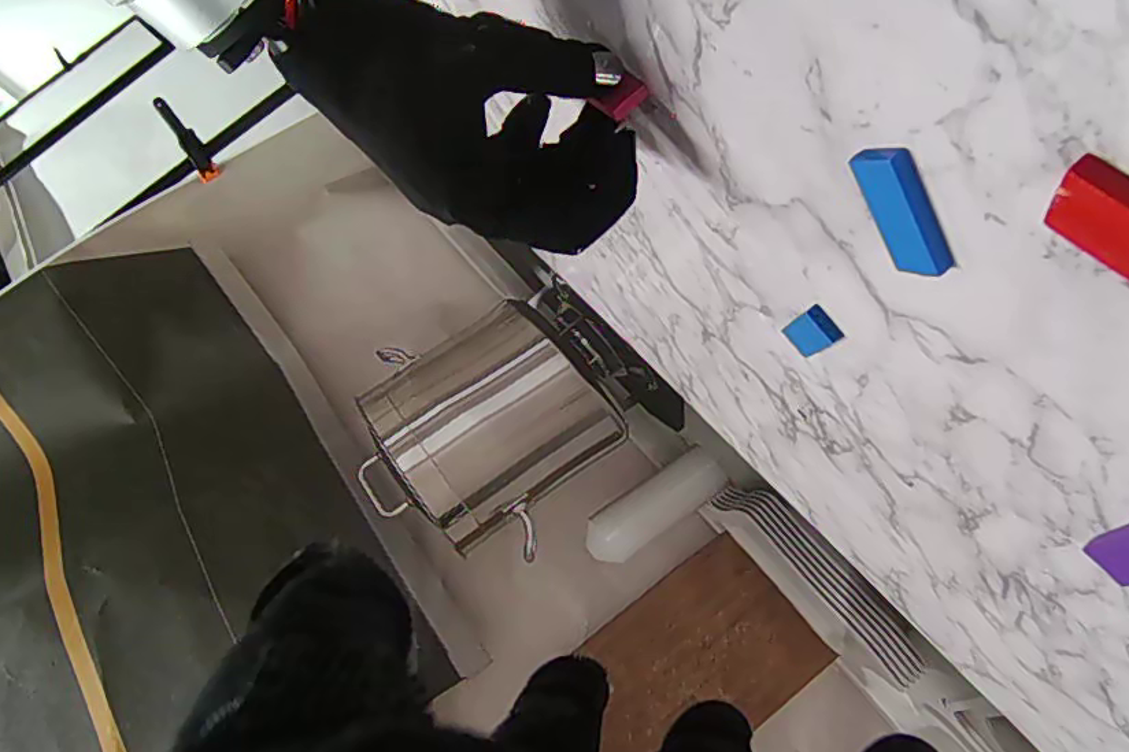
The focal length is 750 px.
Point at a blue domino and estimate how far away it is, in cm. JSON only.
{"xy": [885, 170], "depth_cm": 22.4}
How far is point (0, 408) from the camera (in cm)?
96.1
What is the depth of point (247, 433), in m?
0.921
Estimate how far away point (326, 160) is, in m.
1.081
